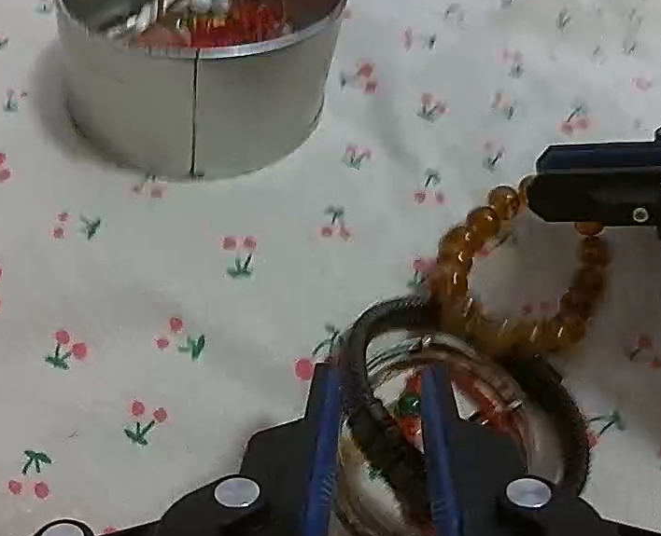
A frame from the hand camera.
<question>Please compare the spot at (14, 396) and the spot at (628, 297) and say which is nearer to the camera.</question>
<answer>spot at (14, 396)</answer>
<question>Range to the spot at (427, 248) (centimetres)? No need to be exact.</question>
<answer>19</answer>
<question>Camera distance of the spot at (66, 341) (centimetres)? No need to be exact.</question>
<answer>15</answer>
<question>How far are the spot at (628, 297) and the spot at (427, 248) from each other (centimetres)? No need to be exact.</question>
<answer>8</answer>
